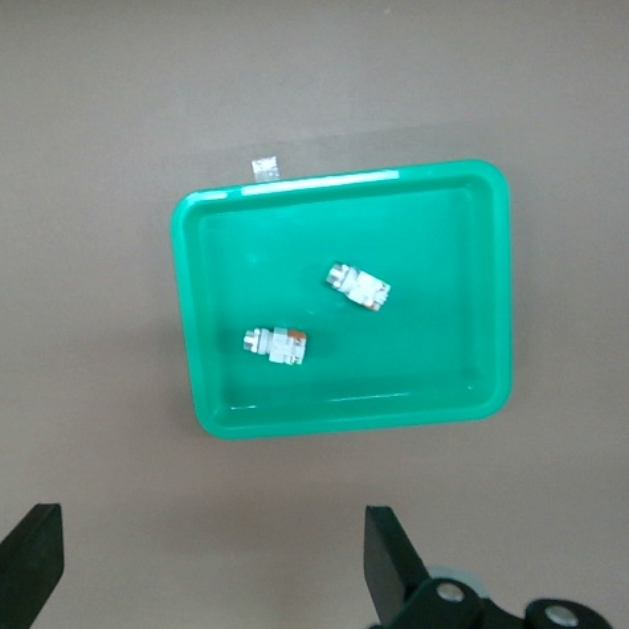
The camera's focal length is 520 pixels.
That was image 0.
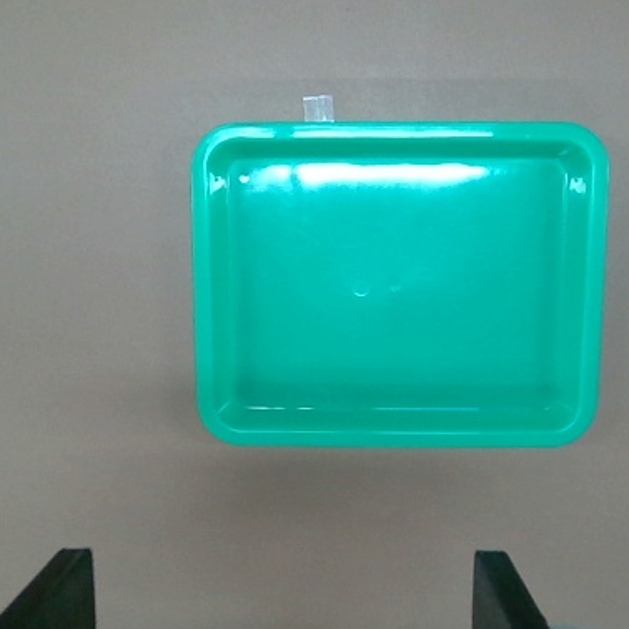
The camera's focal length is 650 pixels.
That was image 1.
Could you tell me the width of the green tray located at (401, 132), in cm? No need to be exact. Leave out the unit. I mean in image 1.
34
